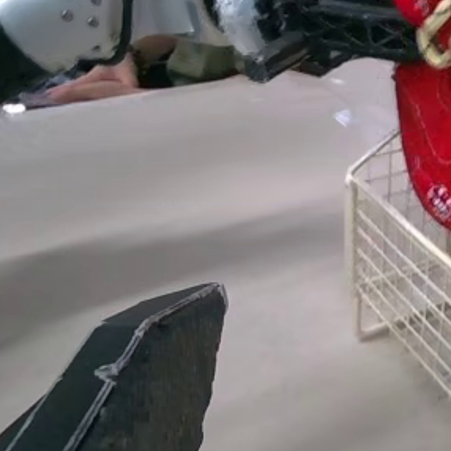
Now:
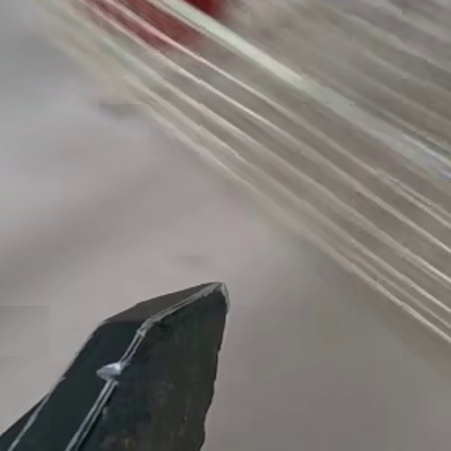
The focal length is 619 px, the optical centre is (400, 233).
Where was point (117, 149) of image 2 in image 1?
[364, 396]
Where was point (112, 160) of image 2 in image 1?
[360, 407]
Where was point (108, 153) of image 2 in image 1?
[356, 400]
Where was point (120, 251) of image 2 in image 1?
out of view
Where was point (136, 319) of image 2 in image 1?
on the gripper
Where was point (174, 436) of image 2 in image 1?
on the gripper
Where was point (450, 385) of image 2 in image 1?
out of view
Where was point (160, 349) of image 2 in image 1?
on the gripper
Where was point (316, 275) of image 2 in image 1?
out of view
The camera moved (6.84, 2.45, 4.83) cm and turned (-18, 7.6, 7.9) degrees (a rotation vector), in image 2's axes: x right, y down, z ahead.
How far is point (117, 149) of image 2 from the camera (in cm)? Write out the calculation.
In image 1: (364, 396)
Lens distortion: small
Without the rotation = (364, 396) rotated by (18, -7.6, -7.9) degrees = (292, 208)
Disparity in x = 292 - 117 = 175 px
Pixels from centre = 292 - 400 = -108 px
Depth = (focal length * move right - pixels from centre * move ahead) / disparity = (619 * 6.84 - (-108) * 4.83) / 175 = (4233.96 - (-521.64)) / 175 = 4755.6 / 175 = 27.2 cm
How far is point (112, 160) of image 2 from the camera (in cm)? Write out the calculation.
In image 1: (360, 407)
Lens distortion: small
Without the rotation = (360, 407) rotated by (18, -7.6, -7.9) degrees = (290, 219)
Disparity in x = 290 - 112 = 178 px
Pixels from centre = 290 - 400 = -110 px
Depth = (focal length * move right - pixels from centre * move ahead) / disparity = (619 * 6.84 - (-110) * 4.83) / 178 = (4233.96 - (-531.3)) / 178 = 4765.26 / 178 = 26.8 cm
